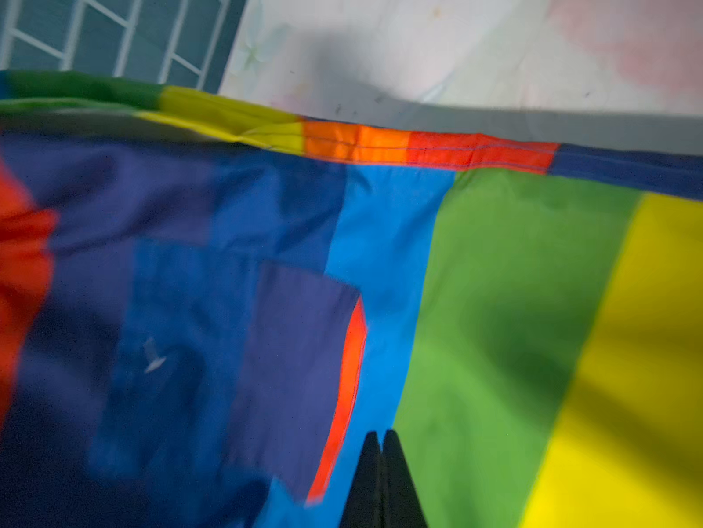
- Measure how much further back point [413, 188] is relative to point [530, 250]. Answer in inches.
- Roughly 1.4 in
- Measure how much further back point [475, 152] is relative to point [374, 467]. Answer in inches.
- Roughly 3.0 in
- Please tell me the depth of point [498, 230] as seen from the camera. Answer in inches.
- Roughly 5.2 in
- Between point [498, 230] and point [684, 448], what's the distance in inches?
- Roughly 3.8 in
- how far apart point [413, 188] and point [530, 250]
Answer in inches.
- Roughly 2.6 in
- Point [570, 286] — depth in inches?
- Roughly 4.4 in
